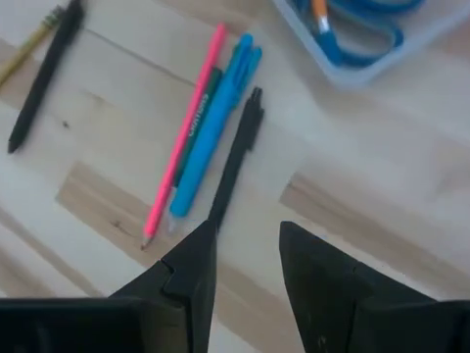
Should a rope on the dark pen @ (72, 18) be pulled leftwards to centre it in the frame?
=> no
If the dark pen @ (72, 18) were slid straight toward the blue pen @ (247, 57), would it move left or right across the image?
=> right
